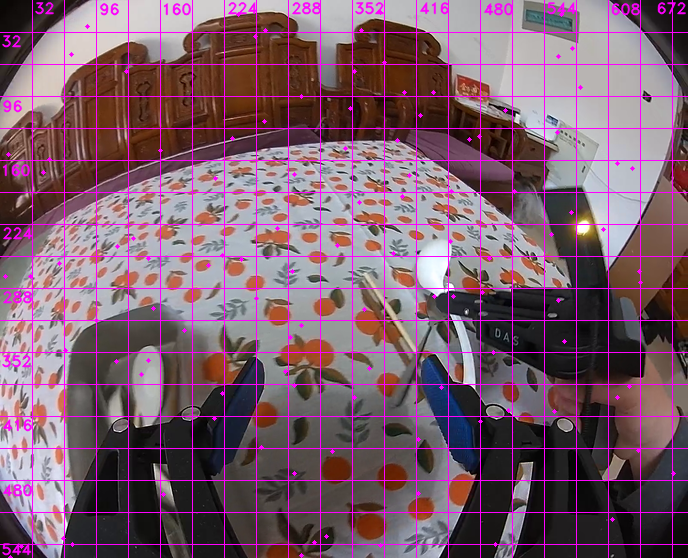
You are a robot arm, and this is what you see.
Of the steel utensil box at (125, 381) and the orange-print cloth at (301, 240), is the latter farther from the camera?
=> yes
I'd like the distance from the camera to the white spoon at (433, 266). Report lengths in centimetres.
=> It's 24.2cm away.
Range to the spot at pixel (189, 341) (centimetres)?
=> The spot at pixel (189, 341) sits about 21.0cm away.
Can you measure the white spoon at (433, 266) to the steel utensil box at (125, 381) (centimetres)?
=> Estimated: 31.4cm.
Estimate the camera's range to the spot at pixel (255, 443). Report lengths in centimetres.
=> I'd estimate 16.3cm.
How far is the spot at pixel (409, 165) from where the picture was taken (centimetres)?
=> 51.6cm, roughly.
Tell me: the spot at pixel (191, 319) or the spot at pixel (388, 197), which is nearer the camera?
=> The spot at pixel (191, 319) is closest.
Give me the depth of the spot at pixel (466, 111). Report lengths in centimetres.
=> About 108.1cm.
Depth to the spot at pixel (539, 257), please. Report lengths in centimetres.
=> Depth: 34.5cm.
